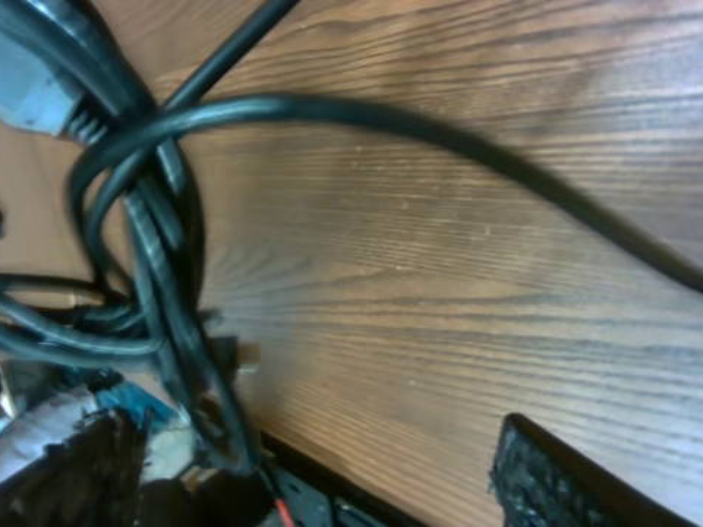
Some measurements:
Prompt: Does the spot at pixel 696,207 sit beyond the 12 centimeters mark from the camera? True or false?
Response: True.

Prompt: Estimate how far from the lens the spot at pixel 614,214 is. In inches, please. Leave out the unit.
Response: 8.5

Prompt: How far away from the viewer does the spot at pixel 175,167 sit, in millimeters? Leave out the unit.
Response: 94

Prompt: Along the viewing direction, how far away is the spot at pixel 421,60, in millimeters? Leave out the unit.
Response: 257

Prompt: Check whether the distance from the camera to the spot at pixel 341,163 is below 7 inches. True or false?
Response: False.

